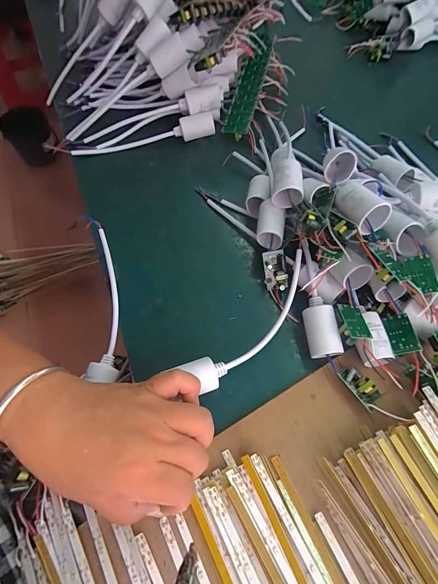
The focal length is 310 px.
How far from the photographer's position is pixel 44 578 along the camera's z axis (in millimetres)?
196

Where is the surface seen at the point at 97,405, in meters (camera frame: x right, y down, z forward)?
(-0.079, 0.075, 0.200)

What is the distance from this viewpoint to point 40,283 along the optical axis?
3.808 feet

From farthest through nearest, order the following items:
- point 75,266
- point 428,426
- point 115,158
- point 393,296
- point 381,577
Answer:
point 75,266
point 115,158
point 393,296
point 428,426
point 381,577

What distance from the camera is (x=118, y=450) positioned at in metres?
0.181

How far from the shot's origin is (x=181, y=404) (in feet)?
0.713

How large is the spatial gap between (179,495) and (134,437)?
0.049 m

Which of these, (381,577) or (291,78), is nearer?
(381,577)

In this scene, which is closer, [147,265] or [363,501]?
[363,501]

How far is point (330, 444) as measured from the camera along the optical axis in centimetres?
23.8

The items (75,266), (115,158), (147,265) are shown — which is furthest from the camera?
(75,266)

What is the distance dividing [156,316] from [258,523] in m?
0.188

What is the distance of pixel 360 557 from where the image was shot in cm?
19.7

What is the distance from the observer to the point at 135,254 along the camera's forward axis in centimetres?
34.0

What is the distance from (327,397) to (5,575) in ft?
0.872

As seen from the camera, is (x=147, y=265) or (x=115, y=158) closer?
(x=147, y=265)

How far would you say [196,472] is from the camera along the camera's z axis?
0.204 meters

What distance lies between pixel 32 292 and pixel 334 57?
1.144m

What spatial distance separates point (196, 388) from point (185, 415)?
0.070ft

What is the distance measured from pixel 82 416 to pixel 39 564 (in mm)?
113

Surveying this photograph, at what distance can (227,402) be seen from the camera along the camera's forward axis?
0.852 feet

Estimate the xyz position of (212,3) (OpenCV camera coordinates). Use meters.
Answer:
(-0.008, -0.338, 0.396)

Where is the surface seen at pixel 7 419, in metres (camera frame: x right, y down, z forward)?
(-0.128, 0.078, 0.186)
